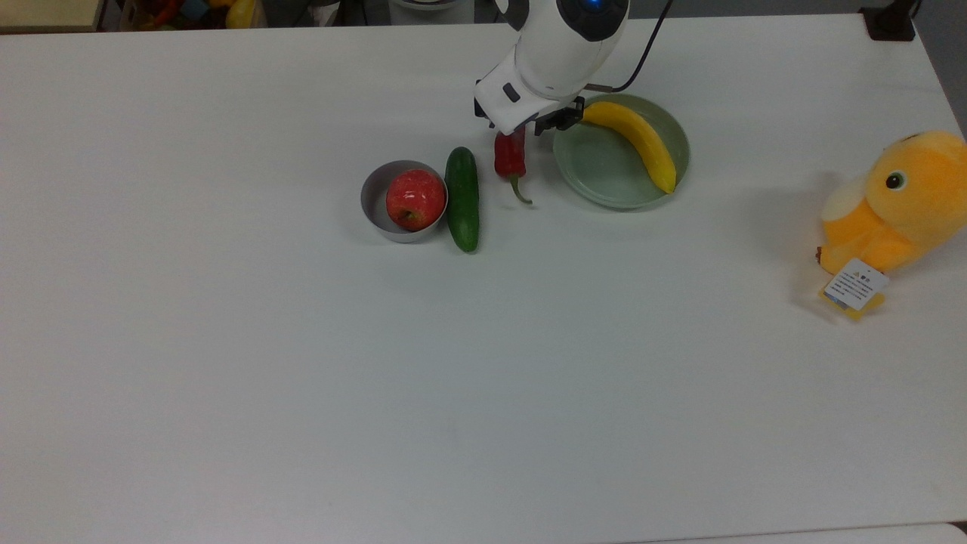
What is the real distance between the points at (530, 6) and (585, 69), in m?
0.078
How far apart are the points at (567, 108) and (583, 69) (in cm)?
19.6
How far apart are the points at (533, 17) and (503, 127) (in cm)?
13.1
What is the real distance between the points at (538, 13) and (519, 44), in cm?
8.7
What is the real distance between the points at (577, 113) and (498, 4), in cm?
21.4
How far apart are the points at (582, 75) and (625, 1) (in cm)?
8.6
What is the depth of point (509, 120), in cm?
72.7
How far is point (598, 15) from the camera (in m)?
0.593
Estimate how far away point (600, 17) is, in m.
0.594
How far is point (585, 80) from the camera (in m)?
0.709
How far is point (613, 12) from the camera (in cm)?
59.7
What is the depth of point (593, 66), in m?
0.653
